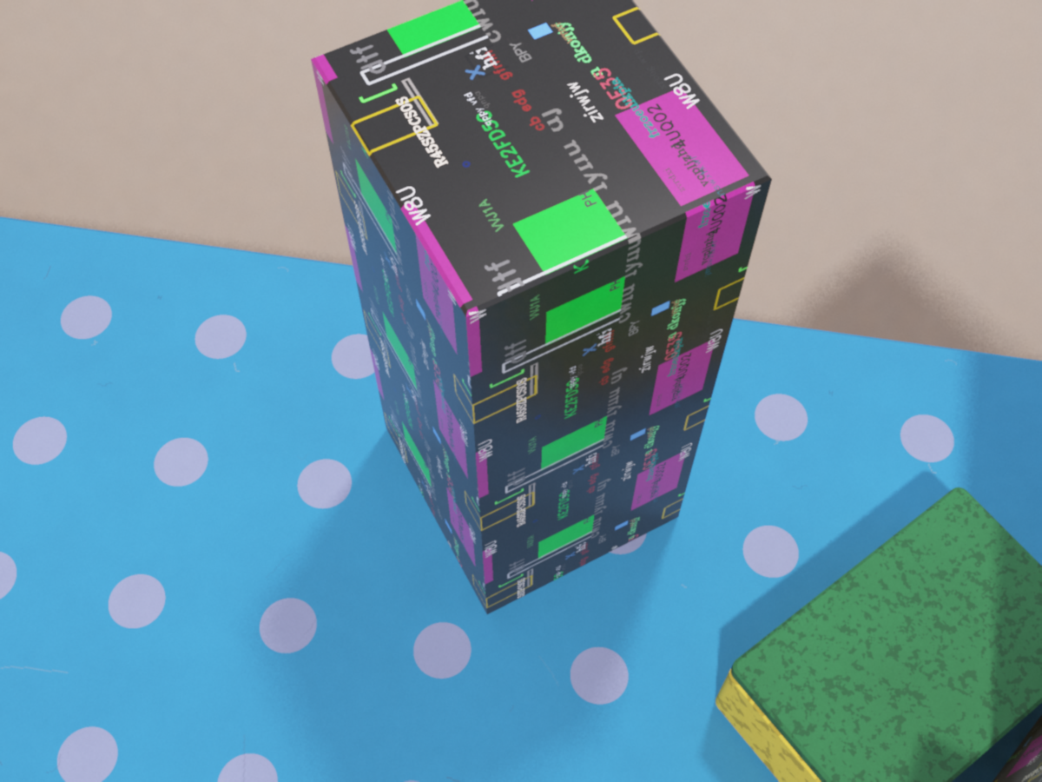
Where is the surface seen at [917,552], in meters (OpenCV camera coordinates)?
(0.116, 0.047, 0.380)

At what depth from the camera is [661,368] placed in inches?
12.61

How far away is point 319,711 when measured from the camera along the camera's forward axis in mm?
398

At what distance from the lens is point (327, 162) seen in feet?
3.170

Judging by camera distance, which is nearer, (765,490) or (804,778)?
(804,778)

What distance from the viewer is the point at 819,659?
36.5 cm

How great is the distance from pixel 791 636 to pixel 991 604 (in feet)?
0.194

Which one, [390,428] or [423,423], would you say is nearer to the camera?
[423,423]

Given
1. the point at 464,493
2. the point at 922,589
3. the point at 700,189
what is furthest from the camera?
the point at 922,589

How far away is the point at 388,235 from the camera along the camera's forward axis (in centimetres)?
28.9

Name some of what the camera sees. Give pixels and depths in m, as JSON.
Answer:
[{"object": "box", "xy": [539, 269], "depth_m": 0.257}]

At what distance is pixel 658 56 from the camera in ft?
0.929

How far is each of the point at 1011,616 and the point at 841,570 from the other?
0.061 meters

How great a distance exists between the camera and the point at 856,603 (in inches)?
14.67

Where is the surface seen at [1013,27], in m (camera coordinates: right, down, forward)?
(0.284, -0.209, 0.746)

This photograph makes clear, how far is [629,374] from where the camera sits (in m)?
0.313

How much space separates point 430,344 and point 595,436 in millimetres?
58

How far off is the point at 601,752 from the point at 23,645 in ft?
0.604
